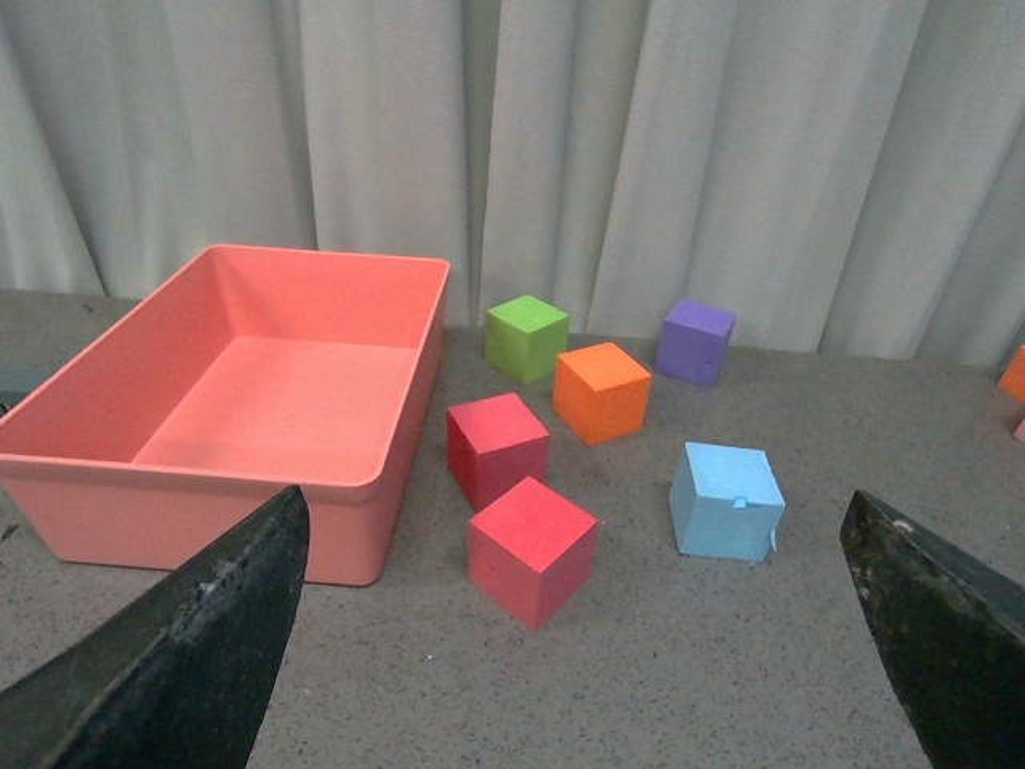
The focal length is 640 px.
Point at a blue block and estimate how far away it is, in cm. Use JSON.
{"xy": [727, 503], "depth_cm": 43.0}
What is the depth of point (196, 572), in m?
0.076
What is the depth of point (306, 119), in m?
0.635
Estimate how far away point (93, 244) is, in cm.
73.5
